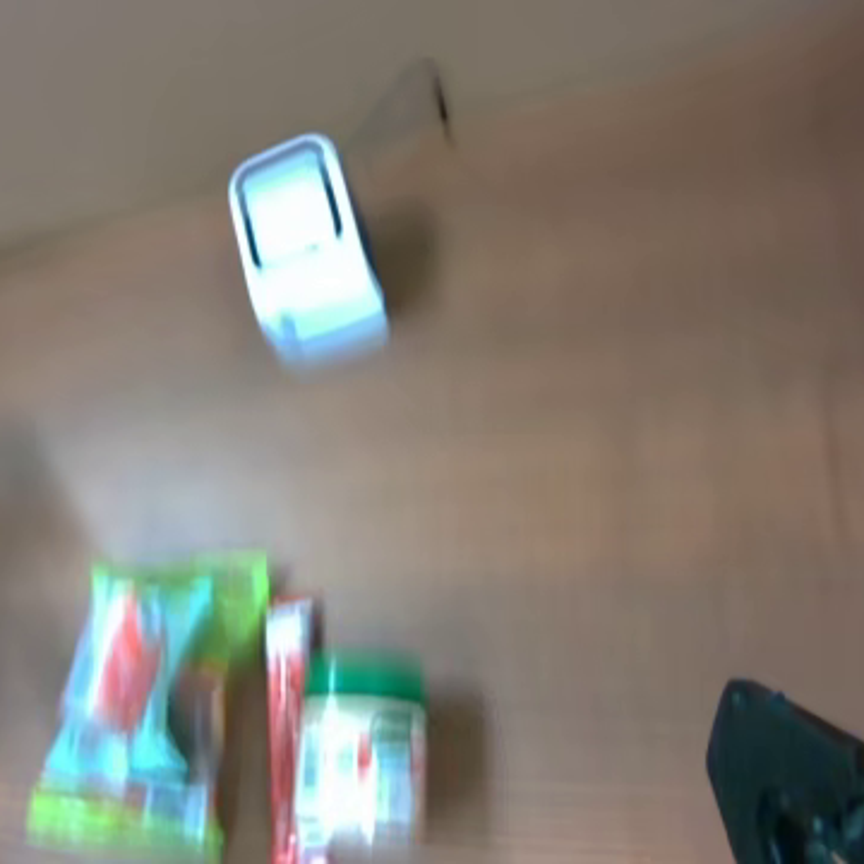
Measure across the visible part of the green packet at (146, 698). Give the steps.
Real size: about 9.7 cm
Edges: (67, 683), (225, 713)
Size in pixels = sqrt((225 - 67)^2 + (713 - 683)^2) = 161 px
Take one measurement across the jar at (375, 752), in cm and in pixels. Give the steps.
Real size: about 6.2 cm
Edges: (301, 752), (426, 752)
Size in pixels = 426 - 301 = 125 px
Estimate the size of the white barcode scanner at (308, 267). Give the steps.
Real size: about 16.2 cm
Edges: (274, 149), (334, 358)
Size in pixels = sqrt((334 - 274)^2 + (358 - 149)^2) = 217 px
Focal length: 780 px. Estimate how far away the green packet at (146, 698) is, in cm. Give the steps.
Distance = focal length * real size / size in pixels = 780 * 9.7 / 161 = 47.0 cm
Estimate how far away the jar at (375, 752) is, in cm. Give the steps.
Distance = focal length * real size / size in pixels = 780 * 6.2 / 125 = 38.7 cm
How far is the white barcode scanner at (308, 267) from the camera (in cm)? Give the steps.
Distance = focal length * real size / size in pixels = 780 * 16.2 / 217 = 58.2 cm
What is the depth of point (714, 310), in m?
0.476
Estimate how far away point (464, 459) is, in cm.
49.9
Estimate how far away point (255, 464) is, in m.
0.568
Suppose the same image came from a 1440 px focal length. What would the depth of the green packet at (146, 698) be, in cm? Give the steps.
Distance = focal length * real size / size in pixels = 1440 * 9.7 / 161 = 86.8 cm
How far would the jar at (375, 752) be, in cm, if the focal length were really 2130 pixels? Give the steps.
Distance = focal length * real size / size in pixels = 2130 * 6.2 / 125 = 105.6 cm
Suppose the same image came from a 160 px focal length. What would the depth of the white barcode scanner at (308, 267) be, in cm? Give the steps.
Distance = focal length * real size / size in pixels = 160 * 16.2 / 217 = 11.9 cm
